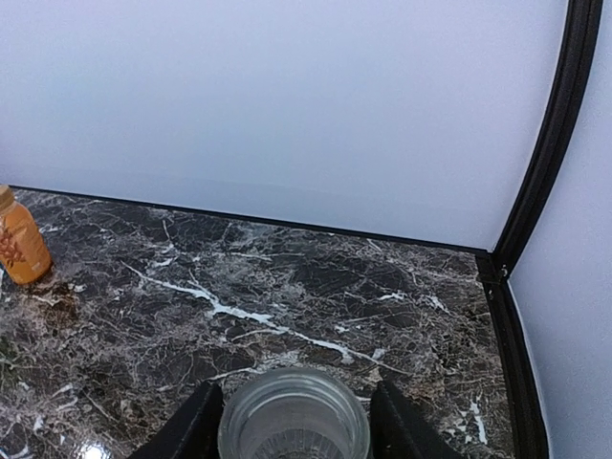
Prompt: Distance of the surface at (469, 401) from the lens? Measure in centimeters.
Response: The camera is 22.5 centimeters from the surface at (469, 401).

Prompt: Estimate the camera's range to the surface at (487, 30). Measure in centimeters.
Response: Estimated at 26.1 centimeters.

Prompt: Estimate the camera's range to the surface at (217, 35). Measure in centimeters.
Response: Estimated at 32.3 centimeters.

